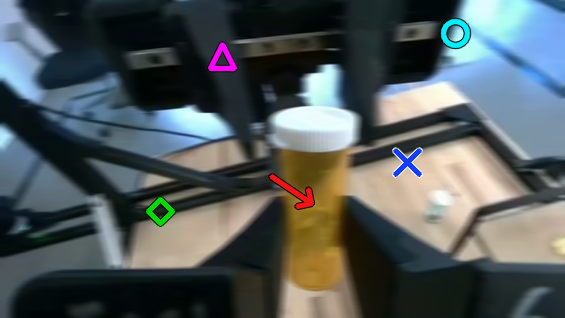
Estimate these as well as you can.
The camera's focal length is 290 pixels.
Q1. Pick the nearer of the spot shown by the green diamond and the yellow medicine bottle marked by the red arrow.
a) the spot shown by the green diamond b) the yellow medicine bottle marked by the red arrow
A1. b

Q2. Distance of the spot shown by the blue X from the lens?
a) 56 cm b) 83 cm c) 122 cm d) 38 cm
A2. a

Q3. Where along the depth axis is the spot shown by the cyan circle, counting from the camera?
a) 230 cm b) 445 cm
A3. a

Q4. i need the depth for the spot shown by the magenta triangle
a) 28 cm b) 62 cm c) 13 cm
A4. c

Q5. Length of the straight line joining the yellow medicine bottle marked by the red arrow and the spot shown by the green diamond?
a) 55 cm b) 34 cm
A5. a

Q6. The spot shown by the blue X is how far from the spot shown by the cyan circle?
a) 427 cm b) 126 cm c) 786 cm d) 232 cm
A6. d

